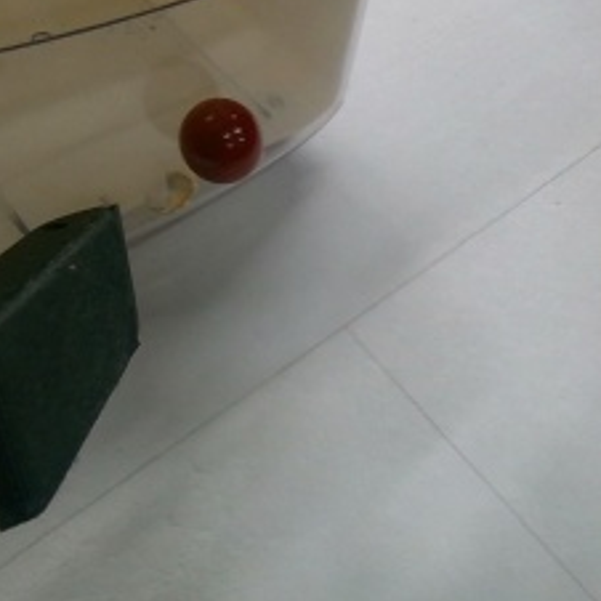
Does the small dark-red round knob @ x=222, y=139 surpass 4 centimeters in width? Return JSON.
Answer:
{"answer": false}
